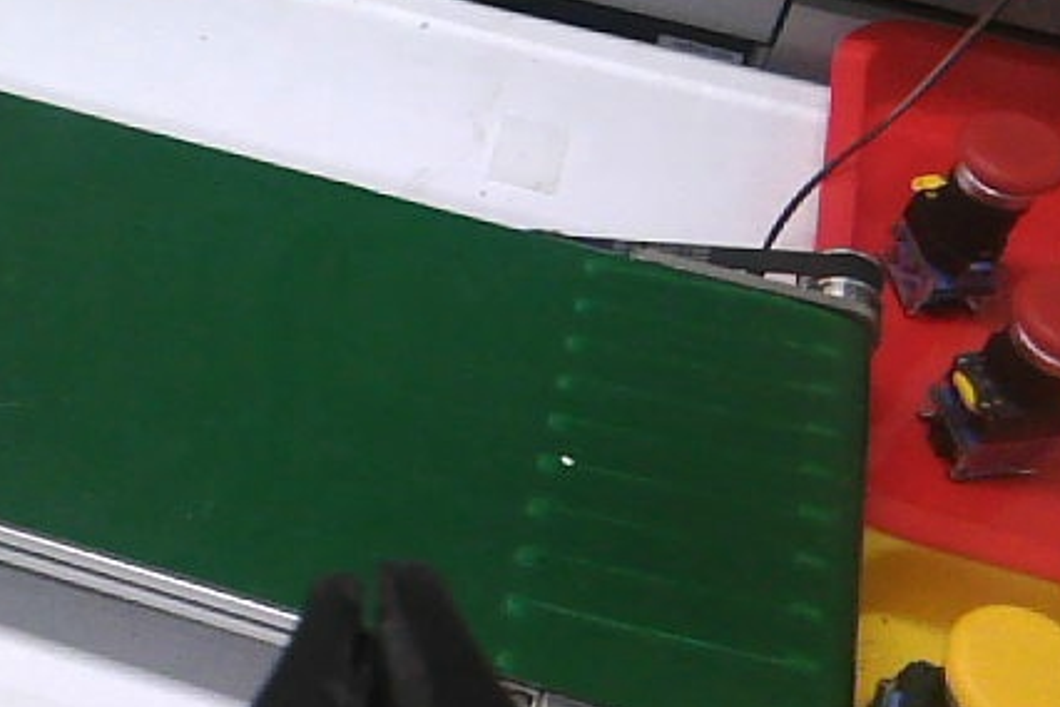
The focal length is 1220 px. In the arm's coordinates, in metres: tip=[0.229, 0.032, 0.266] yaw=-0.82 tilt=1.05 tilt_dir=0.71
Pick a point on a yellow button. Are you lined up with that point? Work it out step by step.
Yellow button: at (999, 698)
Where the gripper would land, going straight down: below the image
Offset right in the image ≈ 0.159 m
Offset up in the image ≈ 0.072 m
Image right, in the arm's axes = (cos(yaw), sin(yaw)) = (cos(-0.82), sin(-0.82)) = (0.682, -0.731)
Image up, in the arm's axes = (-sin(yaw), cos(yaw)) = (0.731, 0.682)
Move = offset right · image right + offset up · image up = 0.159 · (0.682, -0.731) + 0.072 · (0.731, 0.682) = (0.161, -0.067) m
New position = tip + move = (0.229, 0.032) + (0.161, -0.067) = (0.390, -0.035) m
Length of the move = √(0.161² + (-0.067)²) = 0.174 m
Lined up (within 0.02 m)? 0.174 ≥ 0.02, so no
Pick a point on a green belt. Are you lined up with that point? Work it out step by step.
Green belt: at (200, 339)
Where the gripper would land, going straight down: below the image
Offset right in the image ≈ -0.043 m
Offset up in the image ≈ 0.178 m
Image right, in the arm's axes = (cos(yaw), sin(yaw)) = (cos(-0.82), sin(-0.82)) = (0.682, -0.731)
Image up, in the arm's axes = (-sin(yaw), cos(yaw)) = (0.731, 0.682)
Move = offset right · image right + offset up · image up = -0.043 · (0.682, -0.731) + 0.178 · (0.731, 0.682) = (0.101, 0.153) m
New position = tip + move = (0.229, 0.032) + (0.101, 0.153) = (0.330, 0.185) m
Length of the move = √(0.101² + 0.153²) = 0.183 m
Lined up (within 0.02 m)? 0.183 ≥ 0.02, so no
